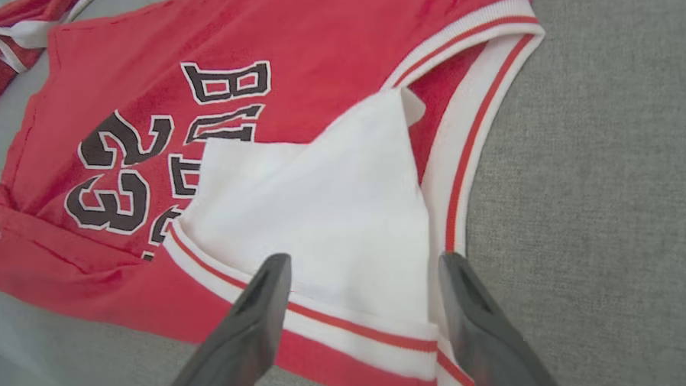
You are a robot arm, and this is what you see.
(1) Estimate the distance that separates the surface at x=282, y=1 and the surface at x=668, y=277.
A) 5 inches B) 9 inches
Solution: B) 9 inches
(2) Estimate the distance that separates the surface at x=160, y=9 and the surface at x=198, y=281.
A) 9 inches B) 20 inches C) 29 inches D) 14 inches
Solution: A) 9 inches
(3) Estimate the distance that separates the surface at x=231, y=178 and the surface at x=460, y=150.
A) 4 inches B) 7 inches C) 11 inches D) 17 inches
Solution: A) 4 inches
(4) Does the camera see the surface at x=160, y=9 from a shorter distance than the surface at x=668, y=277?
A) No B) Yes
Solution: A) No
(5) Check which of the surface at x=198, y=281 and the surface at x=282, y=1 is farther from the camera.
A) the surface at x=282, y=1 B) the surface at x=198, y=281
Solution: A) the surface at x=282, y=1
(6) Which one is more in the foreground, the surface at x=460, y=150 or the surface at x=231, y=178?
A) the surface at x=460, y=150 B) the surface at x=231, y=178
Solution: A) the surface at x=460, y=150
